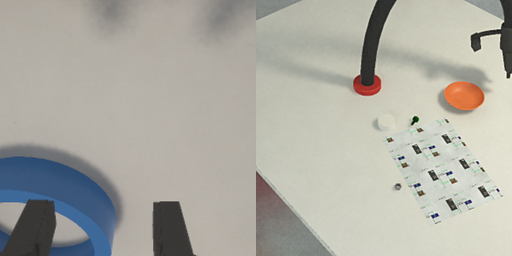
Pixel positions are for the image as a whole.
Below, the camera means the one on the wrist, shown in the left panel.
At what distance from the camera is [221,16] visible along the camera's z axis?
0.156m

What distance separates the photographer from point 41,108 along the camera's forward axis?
0.644 ft

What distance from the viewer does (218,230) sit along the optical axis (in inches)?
9.62

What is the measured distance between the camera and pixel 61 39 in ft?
0.559
